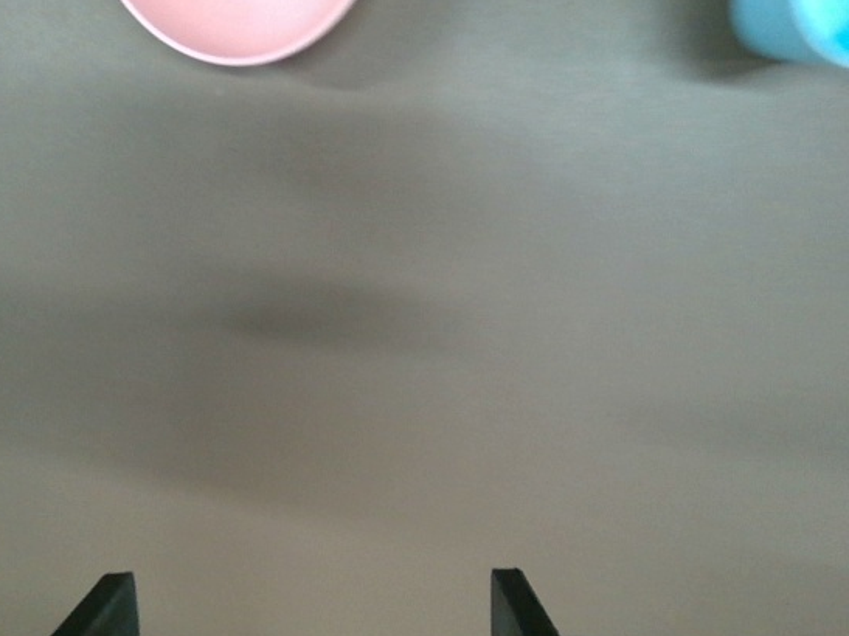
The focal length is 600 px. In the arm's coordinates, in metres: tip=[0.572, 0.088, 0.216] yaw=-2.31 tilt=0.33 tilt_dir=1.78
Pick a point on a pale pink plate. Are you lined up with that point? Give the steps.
Pale pink plate: pixel (222, 24)
Going straight down, the gripper lands at: (405, 324)
Gap right in the picture: about -0.094 m
Gap up in the picture: about 0.162 m
Picture right, in the arm's axes = (cos(yaw), sin(yaw)) = (cos(-2.31), sin(-2.31)) = (-0.674, -0.739)
Picture up, in the arm's axes = (-sin(yaw), cos(yaw)) = (0.739, -0.674)
Move = gap right * picture right + gap up * picture up = -0.094 * (-0.674, -0.739) + 0.162 * (0.739, -0.674) = (0.183, -0.040) m
Target = tip + move = (0.572, 0.088) + (0.183, -0.040) = (0.755, 0.048) m
Distance to move = sqrt(0.183^2 + (-0.040)^2) = 0.187 m
Lined up (within 0.02 m)? 0.187 >= 0.02, so no
